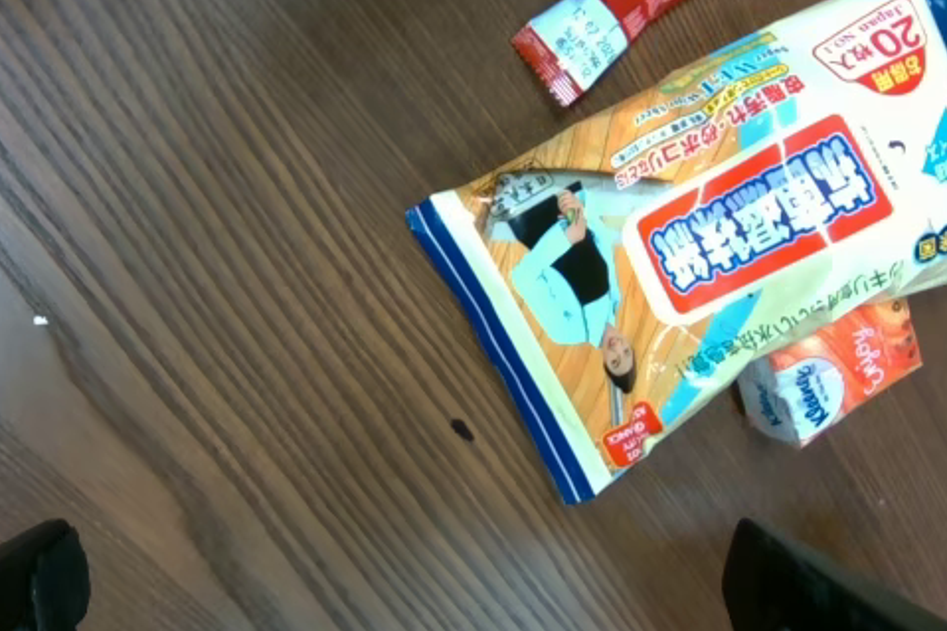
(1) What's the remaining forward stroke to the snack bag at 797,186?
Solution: About 16.3 cm.
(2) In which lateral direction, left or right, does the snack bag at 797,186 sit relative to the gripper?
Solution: Going by the photo, right.
